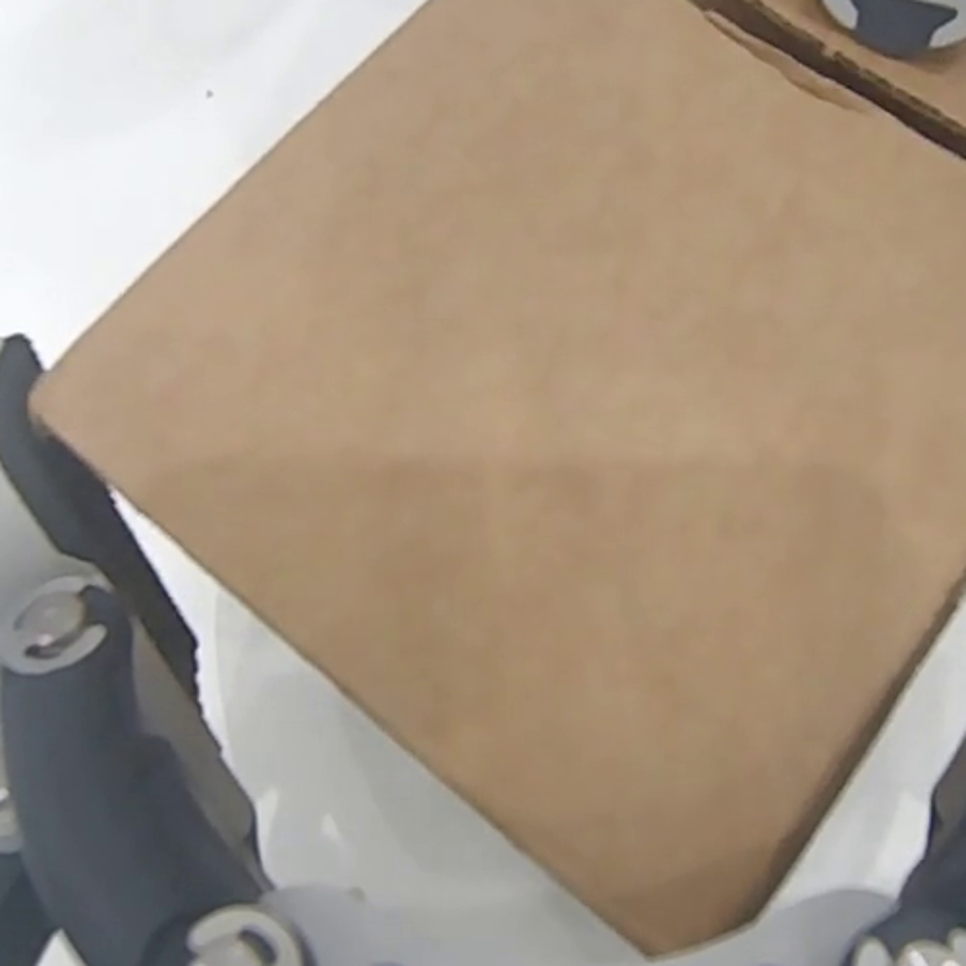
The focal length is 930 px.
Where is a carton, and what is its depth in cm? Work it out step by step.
Position in the image: (611, 435)
Endpoints: (272, 149), (930, 642)
Apparent span = √((930 - 272)² + (642 - 149)²) = 822 px
True span ≈ 8.5 cm
Distance = focal length · true span / apparent span = 930 · 8.5 / 822 = 9.6 cm
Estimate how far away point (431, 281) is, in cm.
9.7
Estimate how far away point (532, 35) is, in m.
0.11
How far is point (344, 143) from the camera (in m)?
0.10
